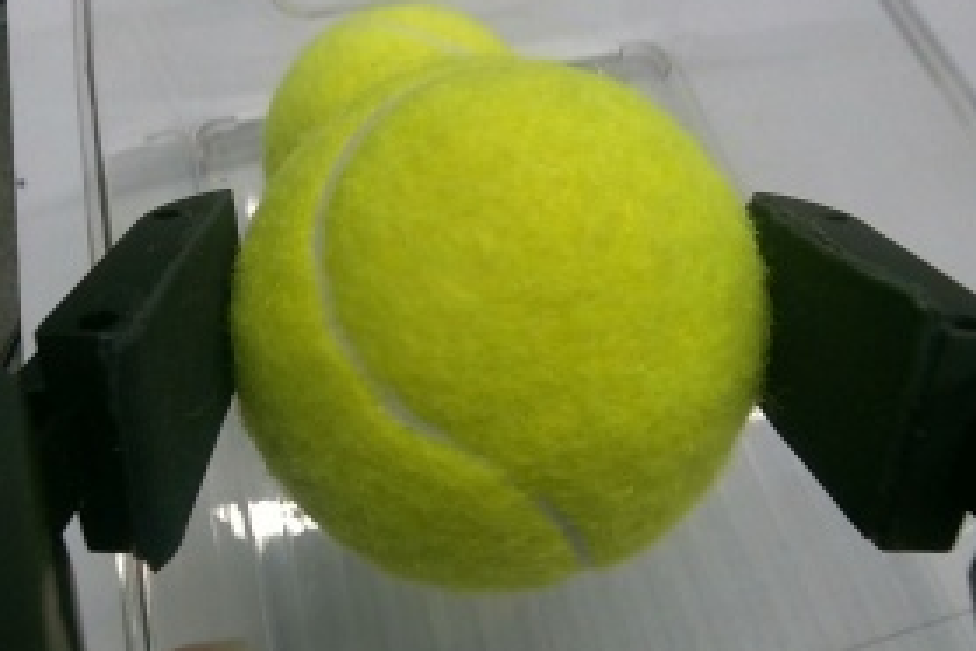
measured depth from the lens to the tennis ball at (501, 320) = 0.084m.
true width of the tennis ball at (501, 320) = 0.068m.
